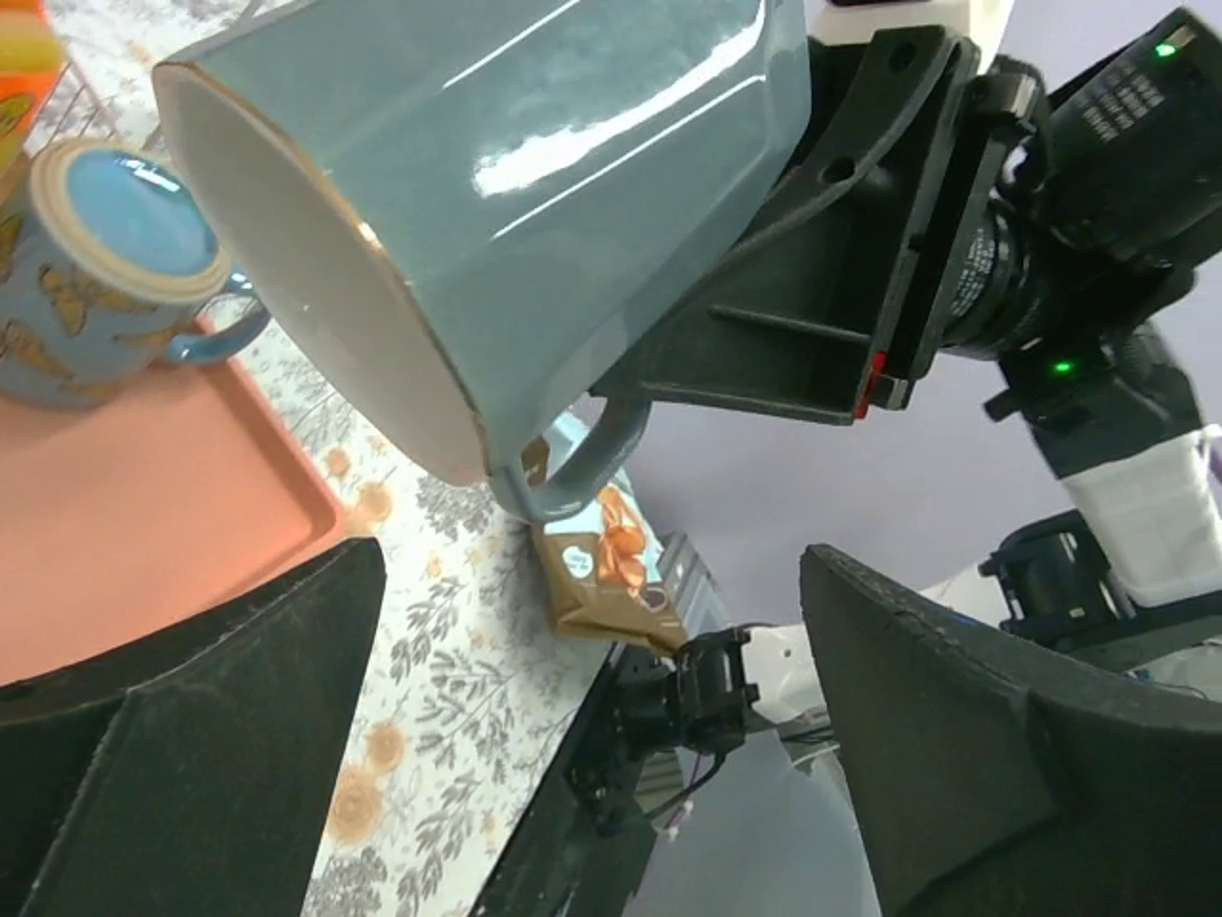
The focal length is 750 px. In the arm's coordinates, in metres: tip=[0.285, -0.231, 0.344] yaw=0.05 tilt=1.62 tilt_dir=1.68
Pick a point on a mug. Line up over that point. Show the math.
Mug: pixel (518, 172)
Where the gripper would land: left of the picture
Gap right in the picture ≈ -0.062 m (as if seen from straight overhead; perspective puts the point's pixel right of the landing spot)
Gap up in the picture ≈ 0.015 m
Picture right, in the arm's axes = (cos(yaw), sin(yaw)) = (cos(0.05), sin(0.05)) = (0.999, 0.050)
Picture up, in the arm's axes = (-sin(yaw), cos(yaw)) = (-0.050, 0.999)
Move = gap right · picture right + gap up · picture up = -0.062 · (0.999, 0.050) + 0.015 · (-0.050, 0.999) = (-0.063, 0.012) m
Goal = tip + move = (0.285, -0.231) + (-0.063, 0.012) = (0.222, -0.219) m
Length of the move = √((-0.063)² + 0.012²) = 0.064 m
Lined up before moving (within 0.02 m)? 0.064 ≥ 0.02, so no
